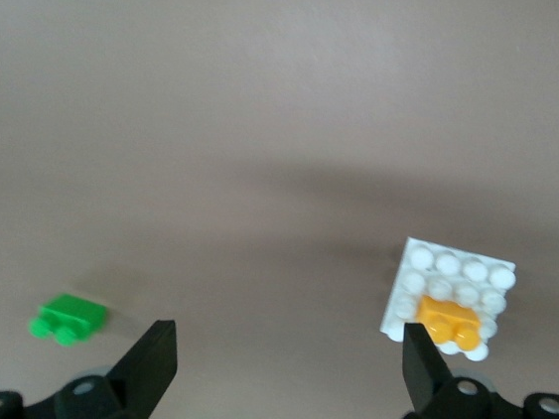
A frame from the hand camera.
Under 7.3 in from my fingertips to the yellow block? (Y/N) N.
